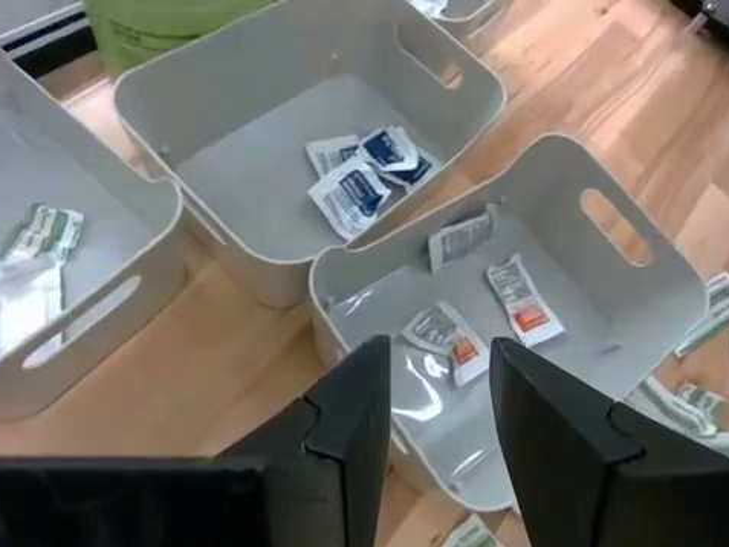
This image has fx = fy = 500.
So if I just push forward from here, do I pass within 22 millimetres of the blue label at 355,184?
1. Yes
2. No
2. No
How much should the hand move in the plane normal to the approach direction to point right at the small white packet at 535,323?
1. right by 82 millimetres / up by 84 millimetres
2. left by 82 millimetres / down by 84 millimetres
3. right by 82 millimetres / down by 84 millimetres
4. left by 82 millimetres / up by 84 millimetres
3. right by 82 millimetres / down by 84 millimetres
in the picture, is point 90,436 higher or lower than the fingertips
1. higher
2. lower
2. lower
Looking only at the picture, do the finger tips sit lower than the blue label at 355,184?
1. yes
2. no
1. yes
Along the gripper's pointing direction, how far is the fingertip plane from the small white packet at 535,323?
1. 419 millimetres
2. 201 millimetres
2. 201 millimetres
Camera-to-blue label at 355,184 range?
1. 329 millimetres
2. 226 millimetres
1. 329 millimetres
